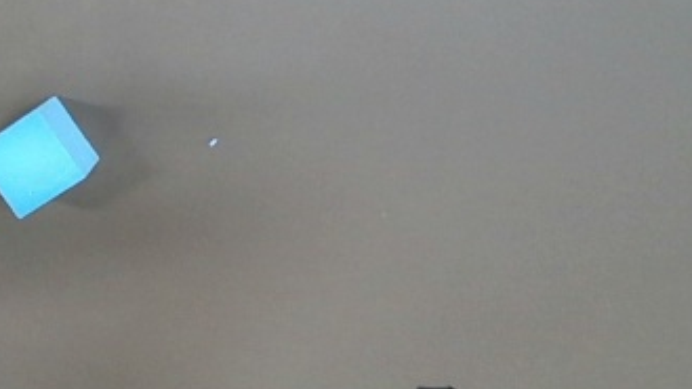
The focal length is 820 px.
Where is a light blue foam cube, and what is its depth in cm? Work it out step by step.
Pixel: (41, 156)
Edge pixels: (14, 125), (60, 193)
Size in the image = √((60 - 14)² + (193 - 125)²) = 82 px
Physical size ≈ 5.8 cm
Depth = focal length × physical size / size in the image = 820 × 5.8 / 82 = 58.0 cm
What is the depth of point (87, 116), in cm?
63.7
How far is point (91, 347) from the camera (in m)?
0.67
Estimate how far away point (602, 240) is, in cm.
64.2
